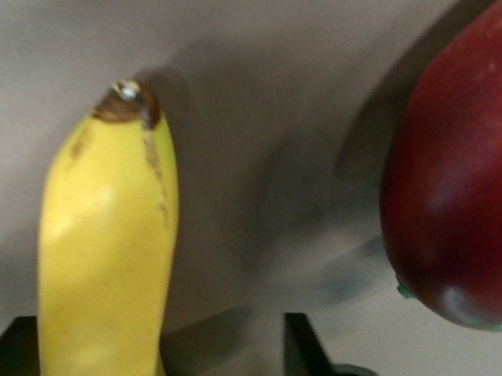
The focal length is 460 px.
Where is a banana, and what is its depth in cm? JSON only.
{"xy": [105, 267], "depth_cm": 10.9}
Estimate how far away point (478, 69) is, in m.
0.10
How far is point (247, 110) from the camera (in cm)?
12.9
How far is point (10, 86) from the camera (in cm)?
12.3
